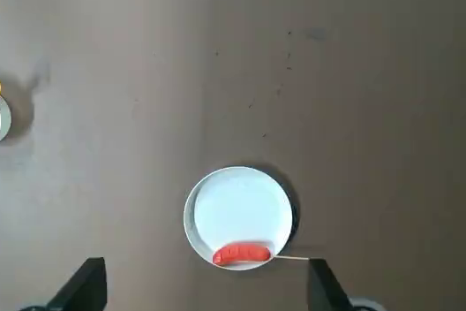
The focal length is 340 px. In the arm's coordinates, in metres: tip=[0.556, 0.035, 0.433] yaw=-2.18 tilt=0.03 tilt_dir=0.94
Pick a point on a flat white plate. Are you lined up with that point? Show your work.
Flat white plate: pixel (239, 203)
Where the gripper would land: (231, 145)
Gap right in the image: about 0.014 m
Gap up in the image: about -0.100 m
Image right, in the arm's axes = (cos(yaw), sin(yaw)) = (cos(-2.18), sin(-2.18)) = (-0.572, -0.820)
Image up, in the arm's axes = (-sin(yaw), cos(yaw)) = (0.820, -0.572)
Move = gap right * image right + gap up * image up = 0.014 * (-0.572, -0.820) + (-0.100) * (0.820, -0.572) = (-0.090, 0.046) m
Goal = tip + move = (0.556, 0.035) + (-0.090, 0.046) = (0.466, 0.081) m
Length of the move = sqrt((-0.090)^2 + 0.046^2) = 0.101 m
Lined up (within 0.02 m)? 0.101 >= 0.02, so no
